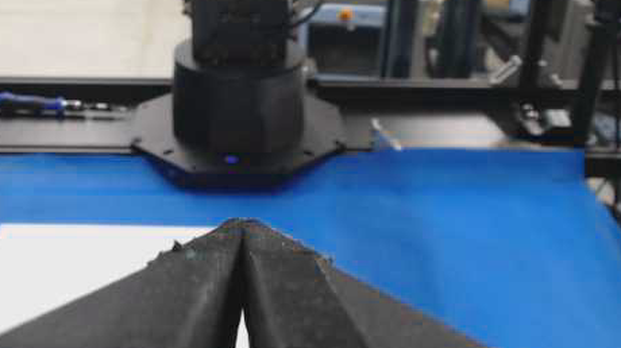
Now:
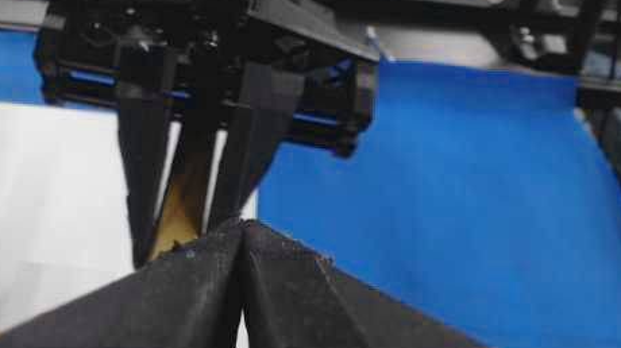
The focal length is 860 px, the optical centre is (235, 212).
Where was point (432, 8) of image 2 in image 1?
[434, 94]
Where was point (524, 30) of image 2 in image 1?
[527, 106]
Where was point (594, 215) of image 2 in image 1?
[613, 283]
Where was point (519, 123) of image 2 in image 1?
[529, 199]
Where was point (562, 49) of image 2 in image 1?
[566, 122]
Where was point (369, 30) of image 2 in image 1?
[374, 122]
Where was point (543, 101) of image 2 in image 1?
[551, 175]
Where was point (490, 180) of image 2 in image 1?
[506, 257]
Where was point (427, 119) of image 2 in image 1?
[438, 203]
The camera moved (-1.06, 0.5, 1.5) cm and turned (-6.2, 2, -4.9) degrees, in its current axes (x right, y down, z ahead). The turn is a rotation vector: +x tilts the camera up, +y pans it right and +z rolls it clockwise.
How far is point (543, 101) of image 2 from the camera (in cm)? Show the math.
In image 1: (551, 175)
Lens distortion: small
Corrected for the turn = (551, 175) rotated by (6.2, -2, 4.9) degrees = (526, 108)
Parallax in x = 526 − 543 = -17 px
Pixels from centre = 526 − 235 = 291 px
Depth = (focal length × move right − pixels from centre × move ahead) ÷ parallax = (860 × (-1.06) − 291 × 1.5) ÷ (-17) = (-911.6 − 436.5) ÷ (-17) = -1348.1 ÷ (-17) = 79.3 cm
